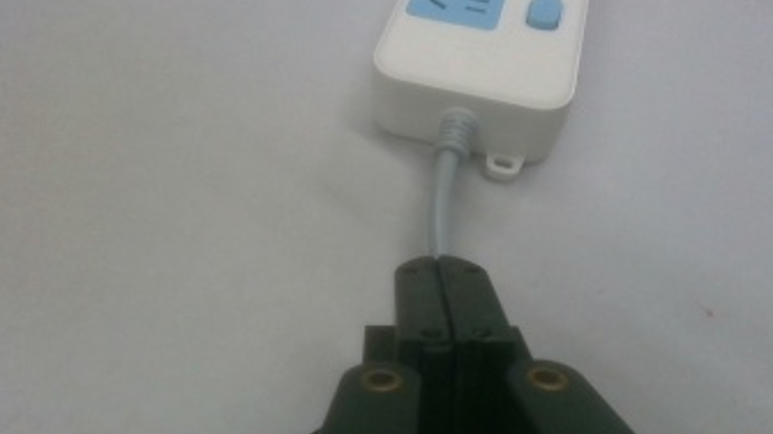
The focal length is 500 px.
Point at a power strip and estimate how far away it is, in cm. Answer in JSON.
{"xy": [478, 49], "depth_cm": 17.4}
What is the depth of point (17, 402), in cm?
14.2
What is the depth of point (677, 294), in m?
0.162
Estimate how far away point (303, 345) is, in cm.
15.2
